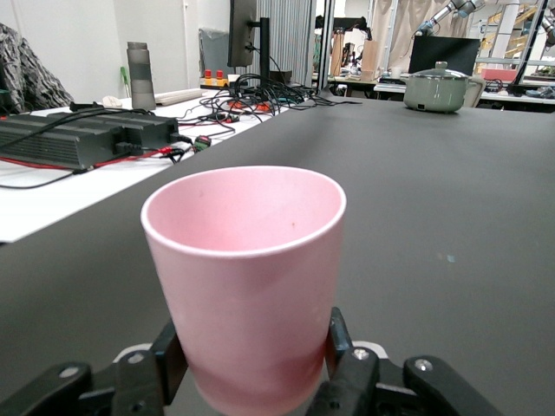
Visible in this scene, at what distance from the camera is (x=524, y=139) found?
37.90 inches

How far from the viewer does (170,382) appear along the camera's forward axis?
0.402 ft

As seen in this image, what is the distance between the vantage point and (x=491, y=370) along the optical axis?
0.225 meters

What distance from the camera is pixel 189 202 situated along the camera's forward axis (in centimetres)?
13.5

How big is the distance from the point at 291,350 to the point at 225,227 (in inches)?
2.36

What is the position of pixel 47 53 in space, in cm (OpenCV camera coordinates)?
(-146.6, -99.5, 209.3)

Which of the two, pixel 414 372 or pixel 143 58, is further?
pixel 143 58

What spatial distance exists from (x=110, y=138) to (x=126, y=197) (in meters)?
0.200

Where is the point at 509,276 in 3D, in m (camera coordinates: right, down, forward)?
(0.226, 0.064, 0.329)

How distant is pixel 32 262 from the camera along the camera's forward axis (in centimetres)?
31.5

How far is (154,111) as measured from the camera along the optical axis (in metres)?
1.136

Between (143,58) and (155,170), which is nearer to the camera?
(155,170)

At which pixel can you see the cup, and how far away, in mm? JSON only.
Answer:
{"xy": [244, 281], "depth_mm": 86}

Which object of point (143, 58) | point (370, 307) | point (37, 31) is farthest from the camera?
point (37, 31)

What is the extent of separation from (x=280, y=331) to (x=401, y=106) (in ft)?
5.478

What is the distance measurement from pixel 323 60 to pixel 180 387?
1840mm

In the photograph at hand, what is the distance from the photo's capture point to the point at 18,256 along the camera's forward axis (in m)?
0.321

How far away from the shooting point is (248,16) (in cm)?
130.6
